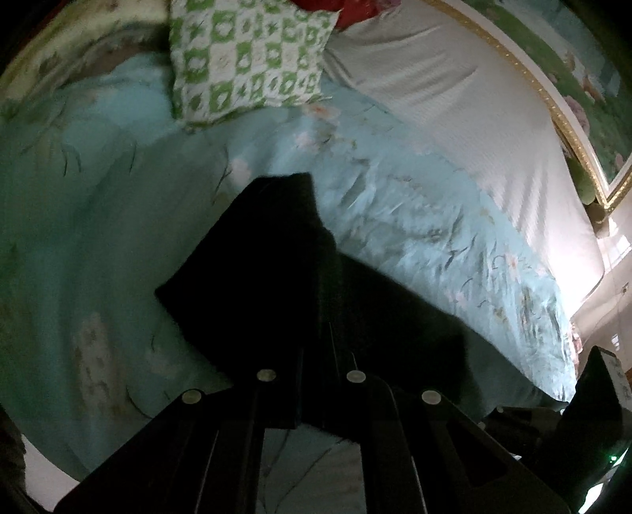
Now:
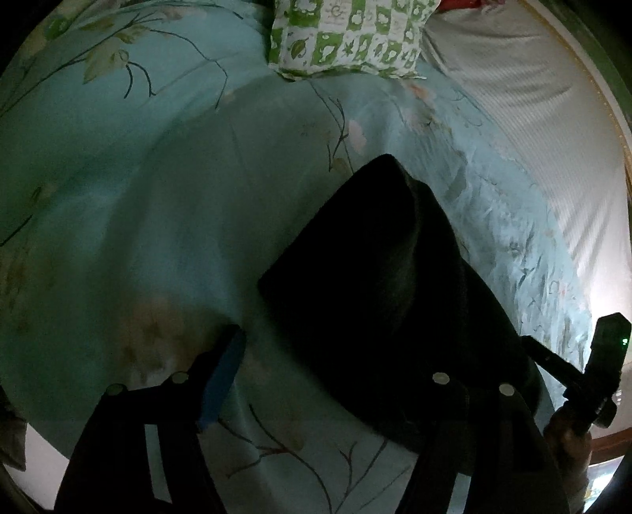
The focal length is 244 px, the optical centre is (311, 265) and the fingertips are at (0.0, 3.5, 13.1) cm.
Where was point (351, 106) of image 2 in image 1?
[236, 146]
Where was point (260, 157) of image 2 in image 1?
[158, 205]
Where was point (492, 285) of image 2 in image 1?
[402, 274]
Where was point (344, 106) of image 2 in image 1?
[229, 148]
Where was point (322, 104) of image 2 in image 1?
[209, 152]
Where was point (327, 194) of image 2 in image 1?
[209, 223]
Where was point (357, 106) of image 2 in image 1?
[242, 145]
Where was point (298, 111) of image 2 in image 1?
[188, 163]
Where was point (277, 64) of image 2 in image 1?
[183, 119]
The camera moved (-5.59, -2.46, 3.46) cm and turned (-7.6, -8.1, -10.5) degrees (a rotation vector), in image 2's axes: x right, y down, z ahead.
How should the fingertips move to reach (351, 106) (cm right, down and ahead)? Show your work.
In image 1: (236, 146)
Lens distortion: too large to triangulate
Depth ≈ 18.4 cm
Right of the camera ≈ 3.7 cm
Down from the camera ≈ -14.4 cm
From the fingertips = (right, down, depth) - fingertips = (3.7, -14.4, 18.4) - (0.0, 3.5, 13.1) = (3.7, -17.9, 5.3) cm
Between the fingers? no
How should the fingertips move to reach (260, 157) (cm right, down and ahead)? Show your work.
In image 1: (158, 205)
Lens distortion: too large to triangulate
Depth ≈ 13.6 cm
Right of the camera ≈ -3.1 cm
Down from the camera ≈ -6.6 cm
From the fingertips = (right, down, depth) - fingertips = (-3.1, -6.6, 13.6) - (0.0, 3.5, 13.1) = (-3.1, -10.1, 0.5) cm
Between the fingers? no
